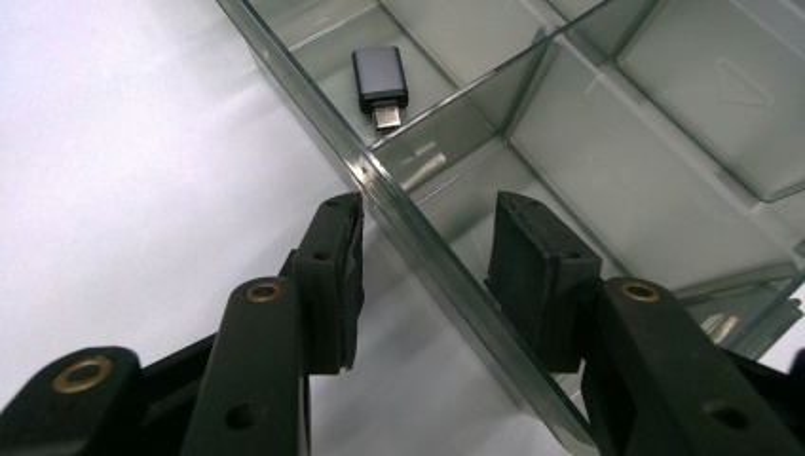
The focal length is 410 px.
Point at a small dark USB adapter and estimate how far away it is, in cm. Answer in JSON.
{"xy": [376, 61], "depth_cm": 12.1}
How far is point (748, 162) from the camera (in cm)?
11.7
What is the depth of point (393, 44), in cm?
13.3
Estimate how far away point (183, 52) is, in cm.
13.0
